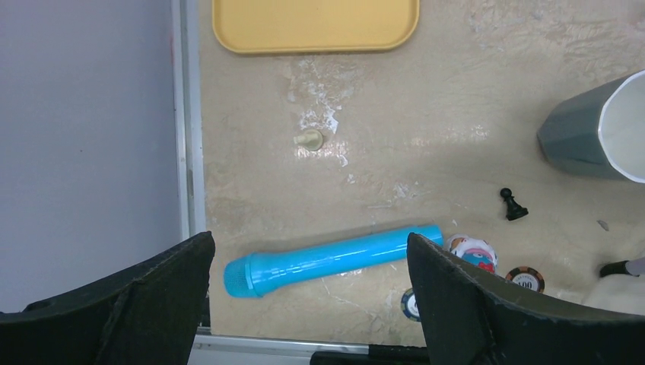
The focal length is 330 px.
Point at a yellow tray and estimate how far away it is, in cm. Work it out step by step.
Location: (258, 26)
Edges: (213, 26), (415, 26)
Size in pixels = 415 - 213 = 202 px
Physical size ≈ 22.0 cm
Depth = focal length × physical size / size in pixels = 330 × 22.0 / 202 = 35.9 cm
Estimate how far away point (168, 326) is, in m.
0.103
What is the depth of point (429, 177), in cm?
35.0
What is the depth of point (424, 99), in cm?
34.5
